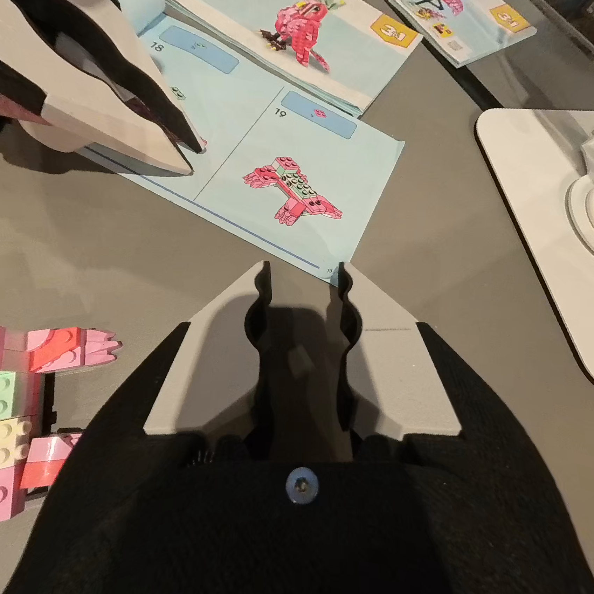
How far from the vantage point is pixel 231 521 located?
0.047 metres

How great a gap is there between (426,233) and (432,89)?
138mm

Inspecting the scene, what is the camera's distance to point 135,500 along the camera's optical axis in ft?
0.165

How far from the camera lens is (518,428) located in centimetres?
6.2

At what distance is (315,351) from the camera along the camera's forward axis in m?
0.148

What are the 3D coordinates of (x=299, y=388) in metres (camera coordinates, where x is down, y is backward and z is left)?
(0.045, -0.141, -0.002)

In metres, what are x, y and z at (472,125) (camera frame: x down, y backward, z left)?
(-0.137, -0.218, -0.140)

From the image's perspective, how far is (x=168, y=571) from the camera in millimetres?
42

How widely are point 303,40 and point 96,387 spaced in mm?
271

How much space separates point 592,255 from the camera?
19.0cm

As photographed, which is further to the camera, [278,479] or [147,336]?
[147,336]

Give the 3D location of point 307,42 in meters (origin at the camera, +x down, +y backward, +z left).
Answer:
(-0.198, -0.214, -0.008)

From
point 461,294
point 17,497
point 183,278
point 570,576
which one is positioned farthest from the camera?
point 461,294

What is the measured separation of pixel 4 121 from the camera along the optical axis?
0.439 ft

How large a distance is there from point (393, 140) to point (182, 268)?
0.558 feet

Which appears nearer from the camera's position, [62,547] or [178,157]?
[62,547]

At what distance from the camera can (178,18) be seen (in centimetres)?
20.5

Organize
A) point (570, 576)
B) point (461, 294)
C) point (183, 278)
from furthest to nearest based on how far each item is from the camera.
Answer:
point (461, 294)
point (183, 278)
point (570, 576)

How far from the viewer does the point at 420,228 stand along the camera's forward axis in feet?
0.592

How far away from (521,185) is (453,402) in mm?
213

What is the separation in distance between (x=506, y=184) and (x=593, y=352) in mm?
123

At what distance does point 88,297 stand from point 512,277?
245 millimetres
